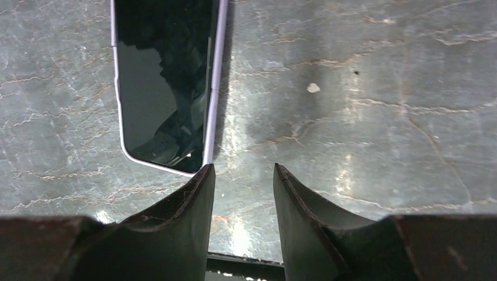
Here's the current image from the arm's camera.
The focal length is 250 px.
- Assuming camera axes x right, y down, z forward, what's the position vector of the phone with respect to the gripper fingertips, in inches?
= (-2.0, -3.5, 0.6)
